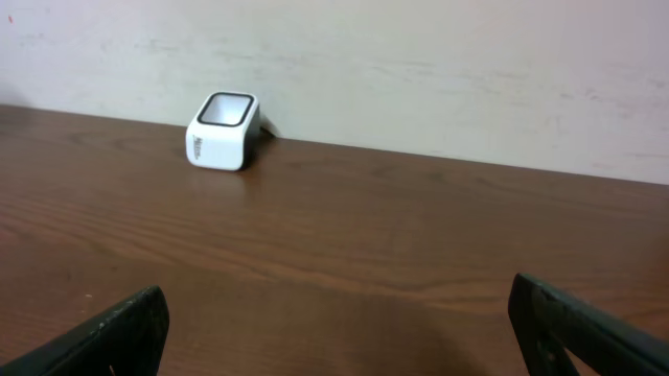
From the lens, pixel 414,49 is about 51 centimetres away.
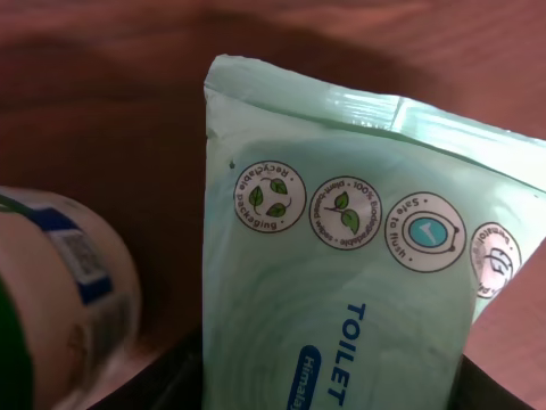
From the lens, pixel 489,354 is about 12 centimetres away.
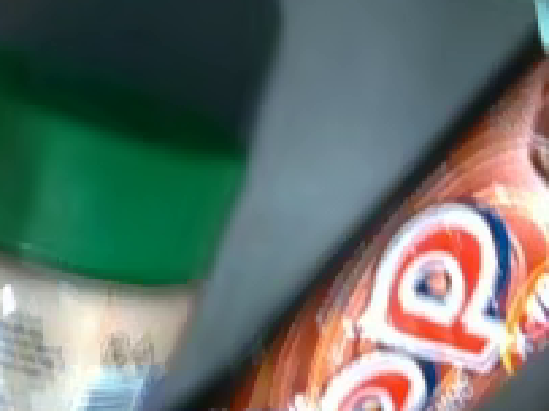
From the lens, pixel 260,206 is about 20 centimetres away.
